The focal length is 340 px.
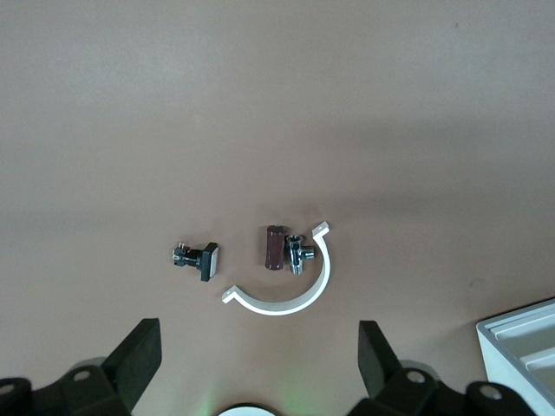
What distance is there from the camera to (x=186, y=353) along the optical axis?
57.2 cm

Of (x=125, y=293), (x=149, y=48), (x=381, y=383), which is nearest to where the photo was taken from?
(x=381, y=383)

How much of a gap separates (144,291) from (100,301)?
0.245ft

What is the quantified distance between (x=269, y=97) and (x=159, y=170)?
0.182 m

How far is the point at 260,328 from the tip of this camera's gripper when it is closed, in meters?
0.418

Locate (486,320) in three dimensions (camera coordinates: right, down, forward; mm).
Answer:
(351, 185, 568)

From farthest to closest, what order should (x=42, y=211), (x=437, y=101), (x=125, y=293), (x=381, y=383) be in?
(x=125, y=293), (x=42, y=211), (x=437, y=101), (x=381, y=383)

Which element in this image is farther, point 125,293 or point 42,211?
point 125,293

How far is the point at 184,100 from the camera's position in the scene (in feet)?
1.437

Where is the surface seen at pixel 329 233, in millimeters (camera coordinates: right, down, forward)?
(75, 33, 507)

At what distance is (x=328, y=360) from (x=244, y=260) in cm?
24.3

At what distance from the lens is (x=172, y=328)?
0.555m

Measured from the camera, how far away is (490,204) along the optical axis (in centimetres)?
50.2

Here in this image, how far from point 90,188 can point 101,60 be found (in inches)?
6.77

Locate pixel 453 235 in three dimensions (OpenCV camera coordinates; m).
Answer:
(0.269, 0.036, 0.517)

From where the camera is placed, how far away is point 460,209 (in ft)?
1.649

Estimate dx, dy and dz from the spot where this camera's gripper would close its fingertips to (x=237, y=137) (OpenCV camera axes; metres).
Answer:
(-0.048, -0.163, 0.292)

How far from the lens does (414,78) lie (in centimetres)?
43.8

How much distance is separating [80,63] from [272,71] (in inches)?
9.54

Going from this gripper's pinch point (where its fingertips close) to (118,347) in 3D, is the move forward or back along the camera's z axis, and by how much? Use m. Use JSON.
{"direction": "back", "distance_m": 0.040}

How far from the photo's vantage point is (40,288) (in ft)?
1.712

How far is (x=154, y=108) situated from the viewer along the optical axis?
0.440 m

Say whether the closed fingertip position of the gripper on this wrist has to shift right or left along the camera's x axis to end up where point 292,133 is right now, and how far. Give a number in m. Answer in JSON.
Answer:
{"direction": "right", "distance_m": 0.027}

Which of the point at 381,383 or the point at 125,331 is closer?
the point at 381,383

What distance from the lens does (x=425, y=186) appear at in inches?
19.25

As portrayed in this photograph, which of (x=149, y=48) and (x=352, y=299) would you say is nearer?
(x=149, y=48)

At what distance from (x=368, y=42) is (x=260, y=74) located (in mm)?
142
